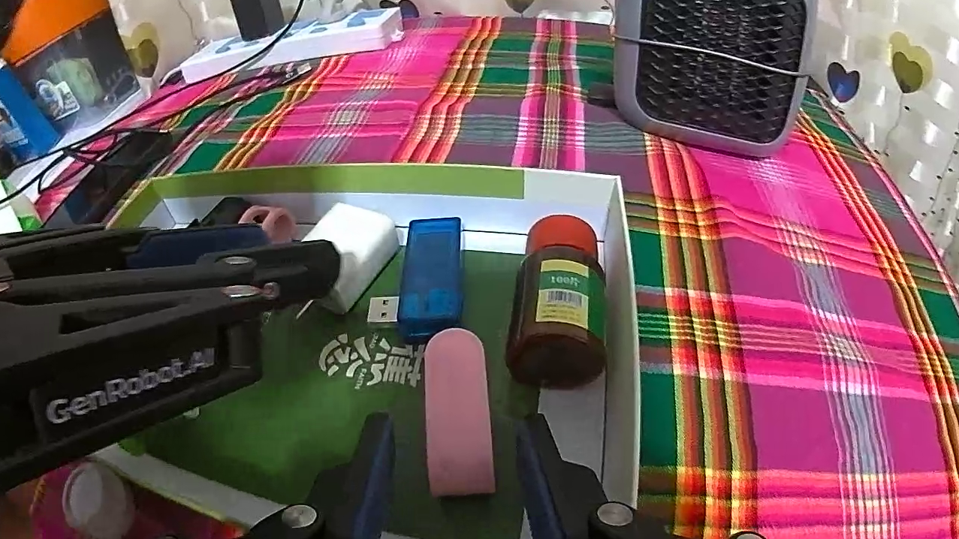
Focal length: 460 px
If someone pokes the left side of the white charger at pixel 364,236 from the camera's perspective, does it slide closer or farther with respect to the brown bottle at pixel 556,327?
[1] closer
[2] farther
[1]
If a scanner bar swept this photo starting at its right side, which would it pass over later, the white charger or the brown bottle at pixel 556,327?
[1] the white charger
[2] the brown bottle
[1]
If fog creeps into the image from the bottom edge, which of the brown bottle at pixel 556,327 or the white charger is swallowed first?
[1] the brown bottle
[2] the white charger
[1]
